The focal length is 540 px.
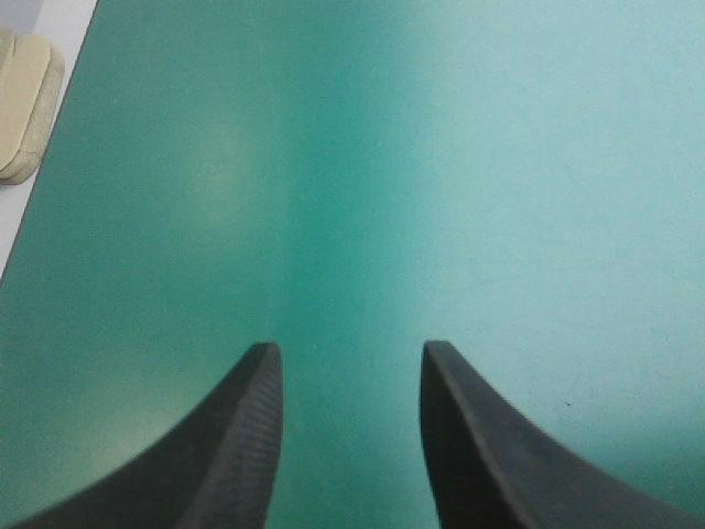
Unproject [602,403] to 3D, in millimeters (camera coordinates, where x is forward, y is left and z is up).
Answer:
(344, -159, -104)

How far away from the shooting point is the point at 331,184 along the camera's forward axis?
42.0cm

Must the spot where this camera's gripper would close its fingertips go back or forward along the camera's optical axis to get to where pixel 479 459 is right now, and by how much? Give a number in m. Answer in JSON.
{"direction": "back", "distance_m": 0.046}

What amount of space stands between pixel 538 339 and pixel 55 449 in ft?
1.070

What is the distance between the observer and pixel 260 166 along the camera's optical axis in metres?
0.431

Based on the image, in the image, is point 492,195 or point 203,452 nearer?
point 203,452

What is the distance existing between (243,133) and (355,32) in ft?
0.440

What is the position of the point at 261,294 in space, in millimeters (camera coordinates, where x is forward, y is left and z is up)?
(390, 62, -41)

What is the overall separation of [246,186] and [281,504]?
0.738 feet

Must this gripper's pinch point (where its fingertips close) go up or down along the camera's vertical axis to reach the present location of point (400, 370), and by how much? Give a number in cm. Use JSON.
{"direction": "down", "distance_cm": 5.7}

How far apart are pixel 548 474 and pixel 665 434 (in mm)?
327

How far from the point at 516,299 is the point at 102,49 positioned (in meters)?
0.410

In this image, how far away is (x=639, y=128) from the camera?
1.366 ft

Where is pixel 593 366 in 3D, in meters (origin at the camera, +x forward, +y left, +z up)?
(0.354, -0.158, -0.083)

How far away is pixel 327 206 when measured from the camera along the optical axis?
413 mm

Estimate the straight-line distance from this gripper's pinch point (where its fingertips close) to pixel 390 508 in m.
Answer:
0.251

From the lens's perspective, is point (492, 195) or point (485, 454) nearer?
point (485, 454)

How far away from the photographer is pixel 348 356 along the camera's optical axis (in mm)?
369

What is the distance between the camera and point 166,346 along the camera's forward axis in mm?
381

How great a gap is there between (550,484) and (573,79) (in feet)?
1.413

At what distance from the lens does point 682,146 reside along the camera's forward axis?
1.340 feet

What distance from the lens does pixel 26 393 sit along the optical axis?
0.377m

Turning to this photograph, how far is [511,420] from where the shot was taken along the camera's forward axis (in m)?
0.084

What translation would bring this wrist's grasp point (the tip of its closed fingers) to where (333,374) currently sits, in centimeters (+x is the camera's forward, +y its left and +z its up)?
(24.5, 1.2, -6.0)

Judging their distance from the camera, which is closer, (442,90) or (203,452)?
(203,452)
